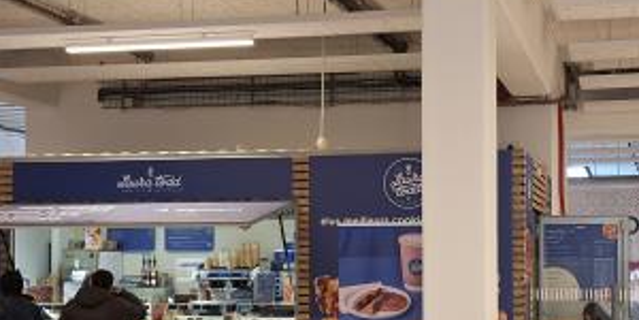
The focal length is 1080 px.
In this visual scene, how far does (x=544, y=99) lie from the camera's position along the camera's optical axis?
10623 mm

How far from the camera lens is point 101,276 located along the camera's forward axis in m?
8.28

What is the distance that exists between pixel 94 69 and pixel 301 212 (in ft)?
10.9

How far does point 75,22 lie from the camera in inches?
417

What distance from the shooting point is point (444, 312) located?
6.42m

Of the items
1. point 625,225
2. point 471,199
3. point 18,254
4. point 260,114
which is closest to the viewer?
point 471,199

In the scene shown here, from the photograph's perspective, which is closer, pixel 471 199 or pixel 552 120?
pixel 471 199

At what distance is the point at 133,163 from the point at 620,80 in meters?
5.36

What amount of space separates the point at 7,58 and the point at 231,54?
2367mm

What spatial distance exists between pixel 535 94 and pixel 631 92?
2464 mm

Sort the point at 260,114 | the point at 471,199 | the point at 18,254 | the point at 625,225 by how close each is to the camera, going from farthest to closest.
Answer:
the point at 260,114, the point at 18,254, the point at 625,225, the point at 471,199

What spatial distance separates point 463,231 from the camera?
252 inches

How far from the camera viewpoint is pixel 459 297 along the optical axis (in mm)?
6400

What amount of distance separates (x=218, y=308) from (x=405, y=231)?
316cm

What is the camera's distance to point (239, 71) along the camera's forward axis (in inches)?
436

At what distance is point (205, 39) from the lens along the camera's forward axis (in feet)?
30.1

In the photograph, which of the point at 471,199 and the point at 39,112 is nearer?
the point at 471,199

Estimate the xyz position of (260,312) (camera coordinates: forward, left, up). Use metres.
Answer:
(9.28, 0.50, -1.31)

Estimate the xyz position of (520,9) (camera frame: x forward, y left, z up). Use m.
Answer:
(7.71, -1.43, 1.06)

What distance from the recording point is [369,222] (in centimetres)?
700

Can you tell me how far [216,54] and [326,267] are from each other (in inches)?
151

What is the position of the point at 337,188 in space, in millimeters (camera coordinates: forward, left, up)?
(8435, -145, -225)
